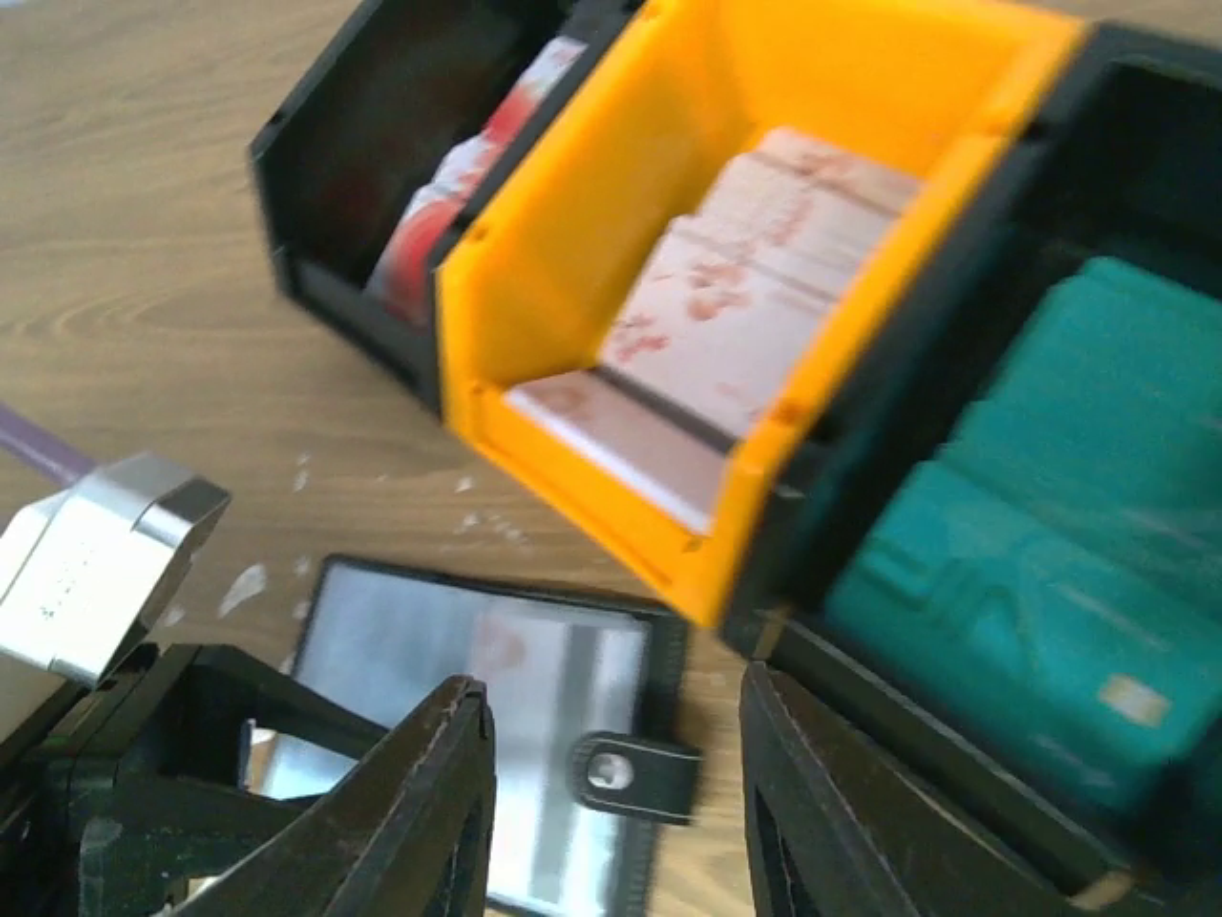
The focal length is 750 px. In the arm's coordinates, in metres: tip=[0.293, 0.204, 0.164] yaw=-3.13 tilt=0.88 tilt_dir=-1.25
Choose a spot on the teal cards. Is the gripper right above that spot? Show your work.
Teal cards: at (1033, 495)
Going straight down, the gripper lands at: (783, 730)
Gap right in the image ~ 0.077 m
Gap up in the image ~ 0.061 m
Image right, in the arm's axes = (cos(yaw), sin(yaw)) = (cos(-3.13), sin(-3.13)) = (-1.000, -0.012)
Image up, in the arm's axes = (-sin(yaw), cos(yaw)) = (0.012, -1.000)
Move = gap right * image right + gap up * image up = 0.077 * (-1.000, -0.012) + 0.061 * (0.012, -1.000) = (-0.076, -0.062) m
Goal = tip + move = (0.293, 0.204) + (-0.076, -0.062) = (0.217, 0.142) m
Distance to move = sqrt((-0.076)**2 + (-0.062)**2) = 0.098 m
Lined up (within 0.02 m)? 0.098 >= 0.02, so no
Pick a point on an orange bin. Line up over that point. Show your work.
Orange bin: at (573, 249)
Going straight down, the gripper lands at: (783, 730)
Gap right in the image ~ -0.051 m
Gap up in the image ~ 0.154 m
Image right, in the arm's axes = (cos(yaw), sin(yaw)) = (cos(-3.13), sin(-3.13)) = (-1.000, -0.012)
Image up, in the arm's axes = (-sin(yaw), cos(yaw)) = (0.012, -1.000)
Move = gap right * image right + gap up * image up = -0.051 * (-1.000, -0.012) + 0.154 * (0.012, -1.000) = (0.053, -0.153) m
Goal = tip + move = (0.293, 0.204) + (0.053, -0.153) = (0.346, 0.051) m
Distance to move = sqrt(0.053**2 + (-0.153)**2) = 0.162 m
Lined up before moving (within 0.02 m)? 0.162 >= 0.02, so no
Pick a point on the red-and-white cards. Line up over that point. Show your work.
Red-and-white cards: at (449, 182)
Going straight down, the gripper lands at: (783, 730)
Gap right in the image ~ -0.126 m
Gap up in the image ~ 0.231 m
Image right, in the arm's axes = (cos(yaw), sin(yaw)) = (cos(-3.13), sin(-3.13)) = (-1.000, -0.012)
Image up, in the arm's axes = (-sin(yaw), cos(yaw)) = (0.012, -1.000)
Move = gap right * image right + gap up * image up = -0.126 * (-1.000, -0.012) + 0.231 * (0.012, -1.000) = (0.129, -0.229) m
Goal = tip + move = (0.293, 0.204) + (0.129, -0.229) = (0.422, -0.025) m
Distance to move = sqrt(0.129**2 + (-0.229)**2) = 0.263 m
Lined up before moving (within 0.02 m)? 0.263 >= 0.02, so no
